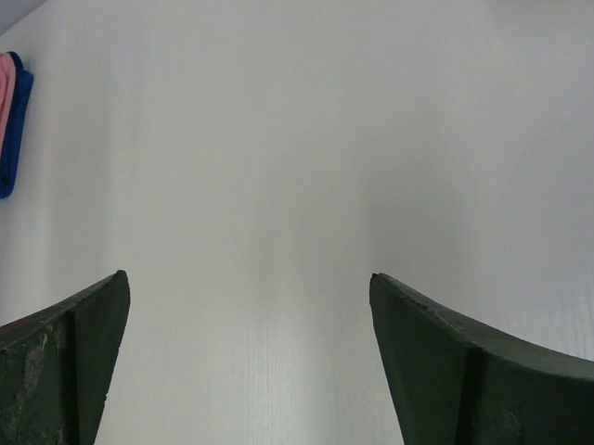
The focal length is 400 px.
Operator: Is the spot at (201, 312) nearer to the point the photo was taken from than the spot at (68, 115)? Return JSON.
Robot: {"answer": true}
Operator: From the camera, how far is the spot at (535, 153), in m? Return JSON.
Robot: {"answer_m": 0.259}
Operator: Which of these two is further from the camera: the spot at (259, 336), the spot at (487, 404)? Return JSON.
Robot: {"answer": "spot at (259, 336)"}
